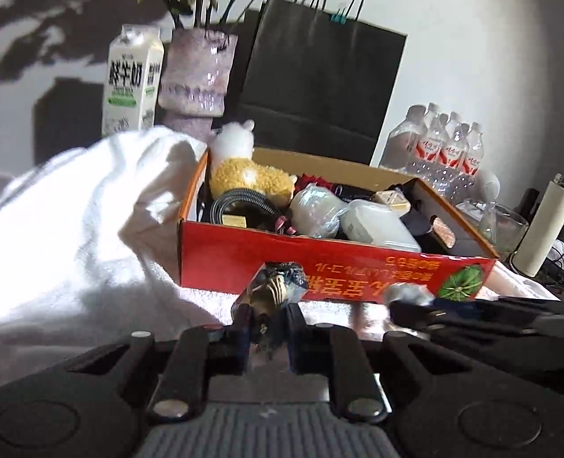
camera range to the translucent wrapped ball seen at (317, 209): 346 millimetres
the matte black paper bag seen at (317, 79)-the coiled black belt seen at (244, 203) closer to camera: the coiled black belt
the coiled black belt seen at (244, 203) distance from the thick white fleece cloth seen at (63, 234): 199 millimetres
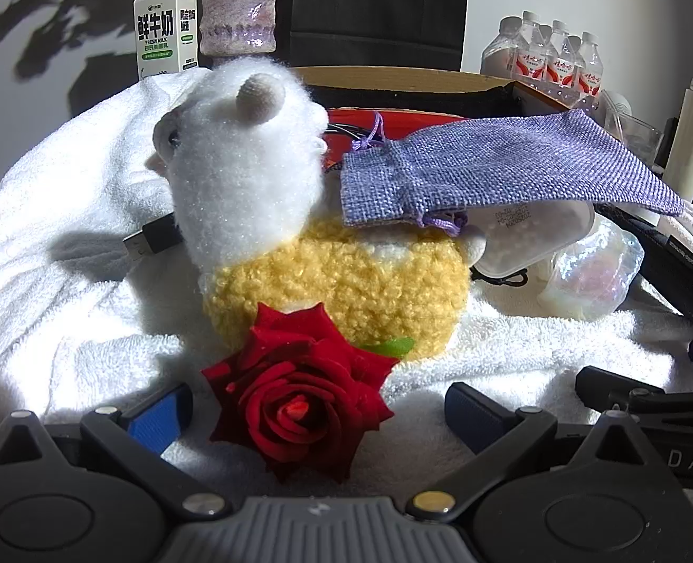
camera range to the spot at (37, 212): 241 millimetres
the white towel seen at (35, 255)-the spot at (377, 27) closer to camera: the white towel seen at (35, 255)
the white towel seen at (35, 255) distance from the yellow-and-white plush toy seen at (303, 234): 215 millimetres
